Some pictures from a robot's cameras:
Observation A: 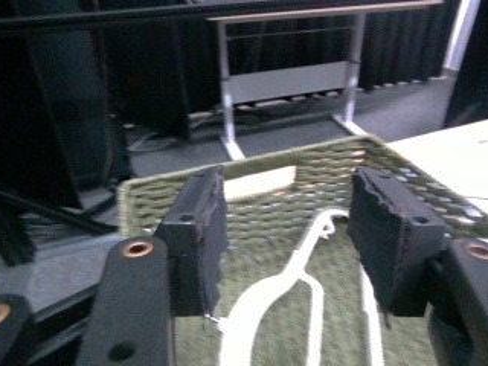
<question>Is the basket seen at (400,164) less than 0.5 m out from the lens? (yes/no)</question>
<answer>Yes</answer>
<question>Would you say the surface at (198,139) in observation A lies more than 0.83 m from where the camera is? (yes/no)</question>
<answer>Yes</answer>
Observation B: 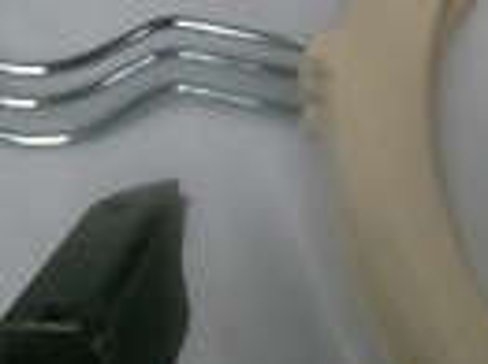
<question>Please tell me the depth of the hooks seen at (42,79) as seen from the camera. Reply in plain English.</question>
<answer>0.16 m from the camera.</answer>
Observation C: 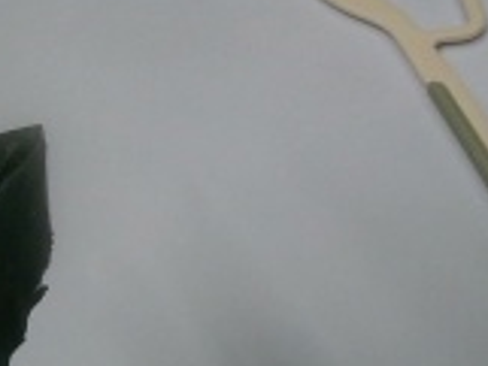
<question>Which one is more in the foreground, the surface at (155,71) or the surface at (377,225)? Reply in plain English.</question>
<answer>The surface at (377,225), by the look of it.</answer>
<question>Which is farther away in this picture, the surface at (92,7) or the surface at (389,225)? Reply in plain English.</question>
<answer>The surface at (92,7), I'd say.</answer>
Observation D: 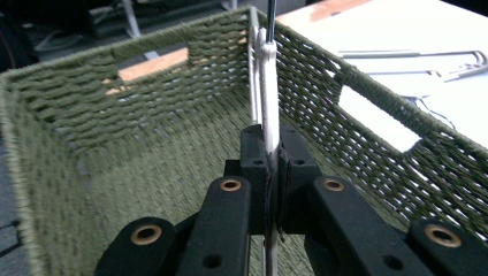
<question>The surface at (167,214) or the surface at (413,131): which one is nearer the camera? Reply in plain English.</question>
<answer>The surface at (413,131).</answer>
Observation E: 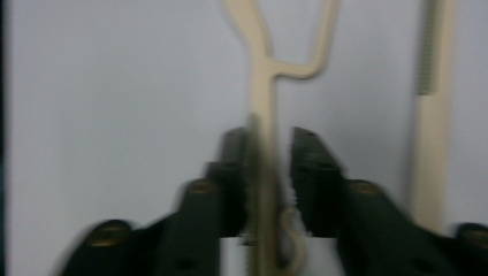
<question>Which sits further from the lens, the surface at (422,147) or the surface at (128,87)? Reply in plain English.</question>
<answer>The surface at (128,87).</answer>
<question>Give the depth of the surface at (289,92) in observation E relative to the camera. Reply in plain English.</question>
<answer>Roughly 0.12 m from the viewpoint.</answer>
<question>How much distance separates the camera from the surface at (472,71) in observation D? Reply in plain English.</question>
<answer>Its depth is about 0.44 m.</answer>
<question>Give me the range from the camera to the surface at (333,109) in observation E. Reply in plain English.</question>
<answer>Somewhere near 0.12 m.</answer>
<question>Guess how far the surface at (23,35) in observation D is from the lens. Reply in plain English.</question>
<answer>I'd say 1.46 m.</answer>
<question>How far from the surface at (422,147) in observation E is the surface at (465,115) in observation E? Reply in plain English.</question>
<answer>Roughly 0.04 m in a straight line.</answer>
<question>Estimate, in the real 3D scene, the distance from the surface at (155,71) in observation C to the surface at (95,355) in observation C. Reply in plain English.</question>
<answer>Straight line: 0.12 m.</answer>
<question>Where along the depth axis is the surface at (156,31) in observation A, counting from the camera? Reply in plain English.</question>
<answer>Close to 1.50 m.</answer>
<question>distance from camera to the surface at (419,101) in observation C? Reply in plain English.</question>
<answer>It's about 0.24 m away.</answer>
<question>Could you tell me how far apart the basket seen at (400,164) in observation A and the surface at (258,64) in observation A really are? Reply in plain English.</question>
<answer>The distance is about 1.91 m.</answer>
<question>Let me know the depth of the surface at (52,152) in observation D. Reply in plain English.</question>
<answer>About 0.22 m.</answer>
